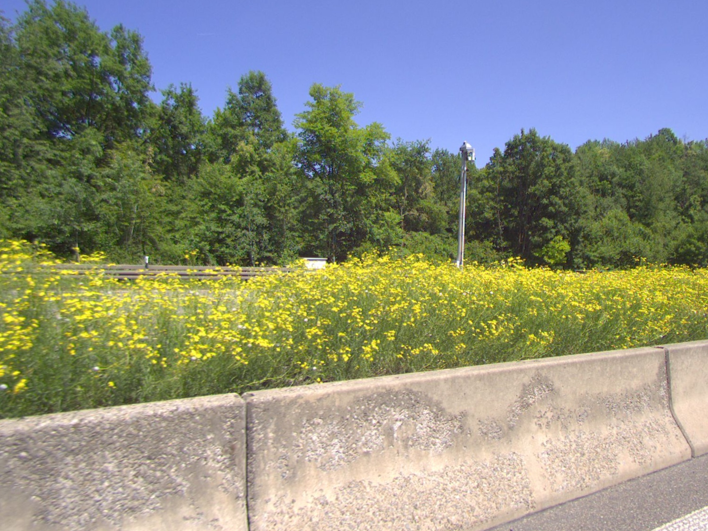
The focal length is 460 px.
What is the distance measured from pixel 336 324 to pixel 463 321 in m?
1.04

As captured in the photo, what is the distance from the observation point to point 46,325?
2408 millimetres

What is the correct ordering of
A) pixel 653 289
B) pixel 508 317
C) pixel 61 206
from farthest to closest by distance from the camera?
pixel 61 206, pixel 653 289, pixel 508 317

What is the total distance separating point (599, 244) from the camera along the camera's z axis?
120 ft

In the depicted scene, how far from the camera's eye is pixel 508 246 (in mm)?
36933

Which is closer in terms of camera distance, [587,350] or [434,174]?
[587,350]

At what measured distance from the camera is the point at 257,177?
3484 centimetres

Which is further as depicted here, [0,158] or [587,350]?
[0,158]

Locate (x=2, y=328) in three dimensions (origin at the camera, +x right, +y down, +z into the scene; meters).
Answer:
(-1.71, 0.29, 2.34)

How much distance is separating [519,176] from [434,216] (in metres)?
8.36

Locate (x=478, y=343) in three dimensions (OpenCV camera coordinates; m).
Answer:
(0.88, 0.53, 3.26)

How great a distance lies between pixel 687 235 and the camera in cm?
5796

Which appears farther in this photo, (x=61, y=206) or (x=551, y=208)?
(x=551, y=208)

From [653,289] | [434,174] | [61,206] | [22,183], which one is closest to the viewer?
[653,289]

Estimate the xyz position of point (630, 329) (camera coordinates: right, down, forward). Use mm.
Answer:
(2510, 558, 4112)

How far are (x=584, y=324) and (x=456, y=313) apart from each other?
5.37 ft

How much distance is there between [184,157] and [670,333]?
4163 cm

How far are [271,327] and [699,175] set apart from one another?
9234 centimetres

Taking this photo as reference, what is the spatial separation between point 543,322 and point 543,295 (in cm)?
21

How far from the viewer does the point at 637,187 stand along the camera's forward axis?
71907mm

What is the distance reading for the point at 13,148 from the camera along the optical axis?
2749 cm

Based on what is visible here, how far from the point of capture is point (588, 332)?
3983 millimetres

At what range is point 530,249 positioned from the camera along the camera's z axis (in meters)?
35.7
